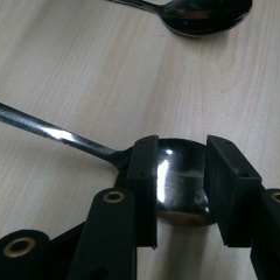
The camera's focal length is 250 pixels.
[INFO] shallower of point [65, 57] and the spoon bowl at [180, 187]: the spoon bowl at [180, 187]
[INFO] depth to point [203, 82]: 5.3 inches
[INFO] point [135, 52] observed depth: 5.6 inches
[INFO] point [26, 52] camera distance: 5.5 inches
[INFO] point [68, 97] distance to camera: 5.1 inches
[INFO] point [79, 174] camera distance: 4.5 inches
[INFO] viewer distance to point [155, 253]: 4.0 inches
